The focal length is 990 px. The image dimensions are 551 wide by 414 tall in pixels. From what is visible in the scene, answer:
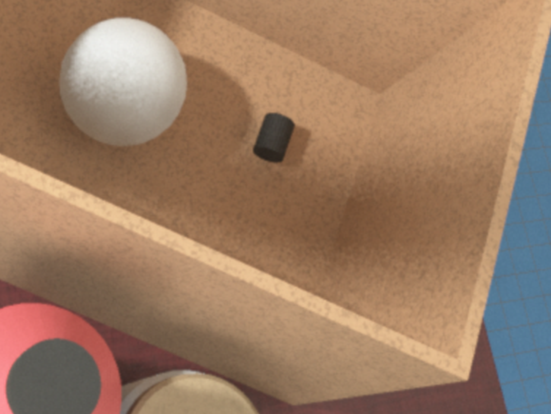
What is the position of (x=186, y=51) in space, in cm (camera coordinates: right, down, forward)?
(-5.1, -8.9, 56.5)

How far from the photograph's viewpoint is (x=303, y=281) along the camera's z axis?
0.558 m

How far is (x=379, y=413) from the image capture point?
559mm

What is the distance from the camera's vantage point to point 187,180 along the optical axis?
0.546 m

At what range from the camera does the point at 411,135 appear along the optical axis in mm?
531

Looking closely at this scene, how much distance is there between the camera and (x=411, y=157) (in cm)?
51.8

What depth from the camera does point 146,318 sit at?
469mm

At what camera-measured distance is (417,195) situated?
1.609 ft

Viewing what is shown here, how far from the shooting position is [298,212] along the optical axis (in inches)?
22.32

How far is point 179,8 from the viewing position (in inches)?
22.45
